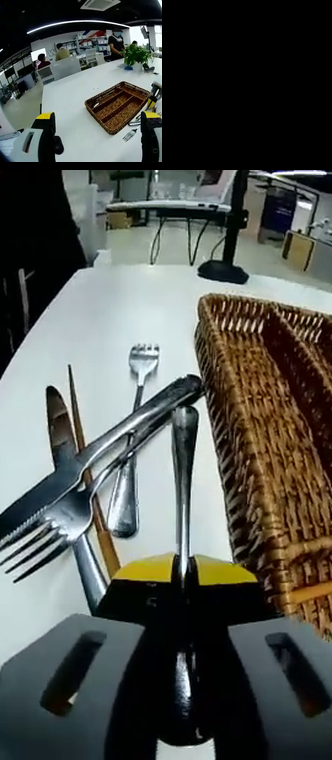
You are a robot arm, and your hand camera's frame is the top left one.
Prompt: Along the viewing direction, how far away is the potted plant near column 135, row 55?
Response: ~24.5 inches

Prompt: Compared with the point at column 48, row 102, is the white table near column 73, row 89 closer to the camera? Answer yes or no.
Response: no

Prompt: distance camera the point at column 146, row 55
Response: ~21.3 inches

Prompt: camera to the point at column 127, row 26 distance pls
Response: ~140.6 inches

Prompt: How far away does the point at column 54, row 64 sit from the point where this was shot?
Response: ~43.9 inches

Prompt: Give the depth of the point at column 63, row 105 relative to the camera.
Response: ~20.0 inches

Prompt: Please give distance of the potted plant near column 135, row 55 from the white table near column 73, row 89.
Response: ~28.9 inches

